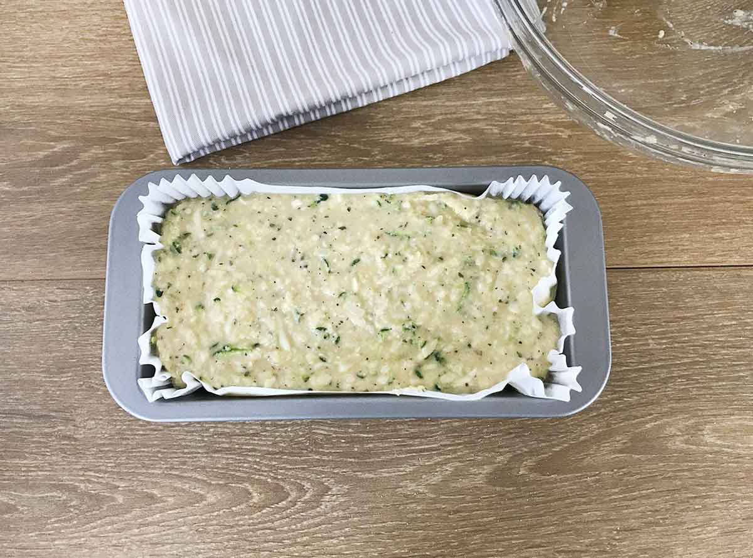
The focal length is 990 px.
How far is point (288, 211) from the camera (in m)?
0.557
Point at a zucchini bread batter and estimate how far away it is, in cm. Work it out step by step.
Location: (351, 291)
Edge pixels: (155, 291), (550, 273)
Size in pixels = sqrt((550 - 155)^2 + (291 - 273)^2) = 395 px
Real size ≈ 21.9 cm
Depth = focal length * real size / size in pixels = 990 * 21.9 / 395 = 54.9 cm
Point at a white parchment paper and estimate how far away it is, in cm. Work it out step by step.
Location: (245, 187)
Edge pixels: (142, 268), (570, 310)
Size in pixels = sqrt((570 - 142)^2 + (310 - 268)^2) = 430 px
Real size ≈ 23.7 cm
Depth = focal length * real size / size in pixels = 990 * 23.7 / 430 = 54.6 cm
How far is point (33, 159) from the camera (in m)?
0.604
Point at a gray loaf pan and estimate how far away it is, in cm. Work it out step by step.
Location: (470, 181)
Edge pixels: (105, 321), (606, 290)
Size in pixels = sqrt((606 - 105)^2 + (321 - 290)^2) = 502 px
Real size ≈ 27.7 cm
Depth = focal length * real size / size in pixels = 990 * 27.7 / 502 = 54.6 cm
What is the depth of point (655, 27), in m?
0.505
